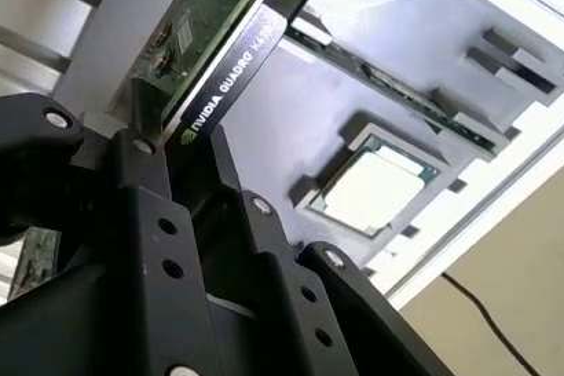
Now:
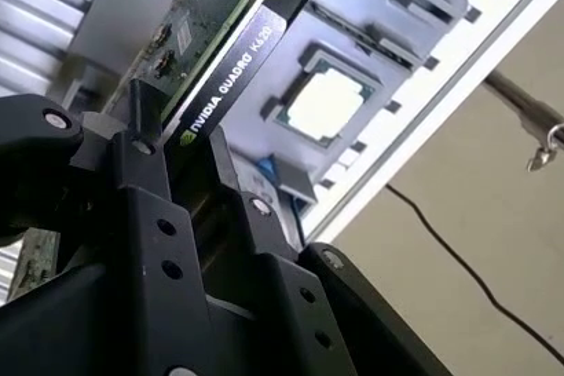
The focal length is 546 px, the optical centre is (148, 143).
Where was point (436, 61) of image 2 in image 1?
[518, 131]
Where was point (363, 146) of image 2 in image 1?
[416, 231]
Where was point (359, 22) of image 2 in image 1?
[423, 87]
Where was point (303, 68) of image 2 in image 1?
[347, 144]
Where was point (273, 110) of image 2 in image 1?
[306, 195]
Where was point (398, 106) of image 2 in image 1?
[463, 185]
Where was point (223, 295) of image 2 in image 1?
on the gripper
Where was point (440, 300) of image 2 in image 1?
[457, 326]
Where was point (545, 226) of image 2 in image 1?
out of view
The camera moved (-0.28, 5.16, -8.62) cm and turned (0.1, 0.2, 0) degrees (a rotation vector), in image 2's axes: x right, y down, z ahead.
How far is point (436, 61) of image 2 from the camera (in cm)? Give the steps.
Match in image 1: (518, 131)
Lens distortion: small
With the camera's turn undone = (518, 131) rotated by (-0.1, -0.2, 0) degrees = (515, 132)
Disparity in x = 515 - 436 = 79 px
Pixels from centre = 515 - 148 = 367 px
Depth = (focal length * move right - pixels from centre * move ahead) / disparity = (546 * (-0.28) - 367 * (-8.62)) / 79 = (-152.88 - (-3163.54)) / 79 = 3010.66 / 79 = 38.1 cm
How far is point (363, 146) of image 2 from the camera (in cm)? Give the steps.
Match in image 1: (416, 231)
Lens distortion: small
With the camera's turn undone = (416, 231) rotated by (-0.1, -0.2, 0) degrees = (414, 232)
Disparity in y = 232 - 146 = 86 px
Pixels from centre = 232 - 143 = 89 px
Depth = (focal length * move down - pixels from centre * move ahead) / disparity = (546 * 5.16 - 89 * (-8.62)) / 86 = (2817.36 - (-767.18)) / 86 = 3584.54 / 86 = 41.7 cm
